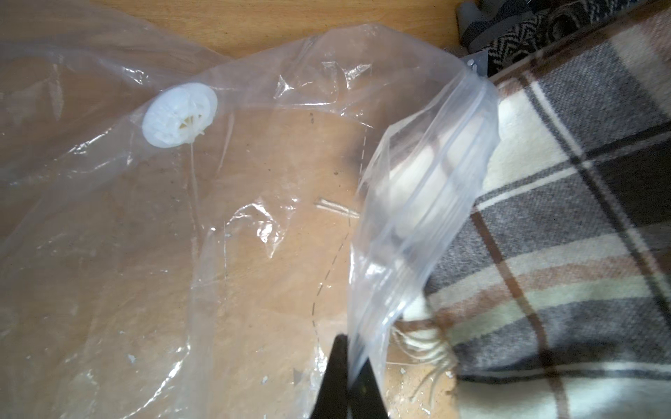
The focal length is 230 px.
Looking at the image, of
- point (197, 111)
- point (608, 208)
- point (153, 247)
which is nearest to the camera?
point (608, 208)

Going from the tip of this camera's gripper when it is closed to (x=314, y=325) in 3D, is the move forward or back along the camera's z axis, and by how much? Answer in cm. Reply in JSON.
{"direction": "forward", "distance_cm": 14.6}

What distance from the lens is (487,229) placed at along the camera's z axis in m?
0.180

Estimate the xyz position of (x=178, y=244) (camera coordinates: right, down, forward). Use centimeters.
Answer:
(-14.8, 3.0, 21.5)

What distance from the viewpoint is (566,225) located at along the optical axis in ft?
0.534

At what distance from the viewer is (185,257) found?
0.215 meters

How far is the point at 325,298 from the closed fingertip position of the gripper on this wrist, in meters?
0.160

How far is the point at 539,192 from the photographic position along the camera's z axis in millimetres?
168

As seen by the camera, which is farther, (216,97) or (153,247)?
(216,97)

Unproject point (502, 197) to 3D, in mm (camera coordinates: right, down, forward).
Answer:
(122, -9, 177)

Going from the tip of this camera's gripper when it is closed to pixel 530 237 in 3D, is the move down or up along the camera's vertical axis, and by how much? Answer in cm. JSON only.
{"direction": "up", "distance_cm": 3.2}

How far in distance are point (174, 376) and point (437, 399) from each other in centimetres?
26.2

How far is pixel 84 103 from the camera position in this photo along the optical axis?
0.213m

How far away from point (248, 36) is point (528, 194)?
32.8 centimetres

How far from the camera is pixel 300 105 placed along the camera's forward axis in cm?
28.1

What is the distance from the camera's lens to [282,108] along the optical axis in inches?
10.80

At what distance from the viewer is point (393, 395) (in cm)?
24.7

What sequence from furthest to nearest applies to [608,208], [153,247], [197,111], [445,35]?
[445,35] > [197,111] > [153,247] > [608,208]

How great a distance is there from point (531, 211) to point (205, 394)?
0.973 ft

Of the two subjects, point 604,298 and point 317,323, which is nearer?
point 604,298

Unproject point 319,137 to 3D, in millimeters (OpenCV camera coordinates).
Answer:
(-25, -82, 281)

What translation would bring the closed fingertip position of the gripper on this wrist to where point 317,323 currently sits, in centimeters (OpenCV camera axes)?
(-2.4, 5.9, 14.7)

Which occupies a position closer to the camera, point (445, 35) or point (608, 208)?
point (608, 208)

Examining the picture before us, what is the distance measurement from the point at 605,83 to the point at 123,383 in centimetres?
40.2

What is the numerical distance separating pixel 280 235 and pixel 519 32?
396 millimetres

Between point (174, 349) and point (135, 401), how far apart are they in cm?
3.9

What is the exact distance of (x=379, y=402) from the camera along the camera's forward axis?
6.4 centimetres
